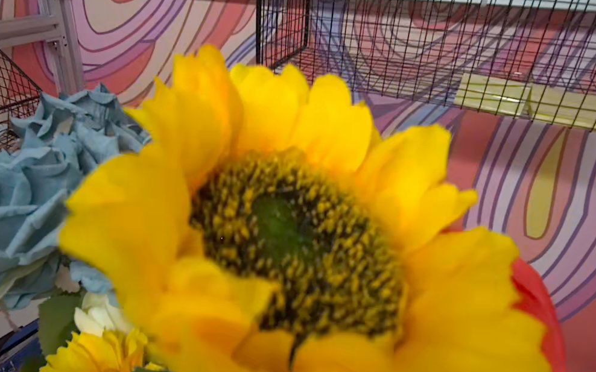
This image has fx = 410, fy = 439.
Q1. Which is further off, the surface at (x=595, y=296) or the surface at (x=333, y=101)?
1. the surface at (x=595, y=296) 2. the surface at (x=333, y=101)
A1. 1.

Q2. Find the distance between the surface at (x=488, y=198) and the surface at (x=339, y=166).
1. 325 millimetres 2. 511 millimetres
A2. 2.

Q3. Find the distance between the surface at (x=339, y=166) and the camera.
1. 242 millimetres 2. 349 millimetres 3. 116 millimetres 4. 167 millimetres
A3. 3.

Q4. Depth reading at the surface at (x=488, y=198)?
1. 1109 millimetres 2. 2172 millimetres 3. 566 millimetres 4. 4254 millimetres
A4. 3.

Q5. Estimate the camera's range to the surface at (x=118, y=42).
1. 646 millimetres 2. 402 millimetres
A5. 1.

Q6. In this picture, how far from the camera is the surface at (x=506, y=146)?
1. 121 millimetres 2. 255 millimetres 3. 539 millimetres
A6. 3.

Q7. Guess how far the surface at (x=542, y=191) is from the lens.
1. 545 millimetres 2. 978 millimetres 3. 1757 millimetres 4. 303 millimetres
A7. 1.

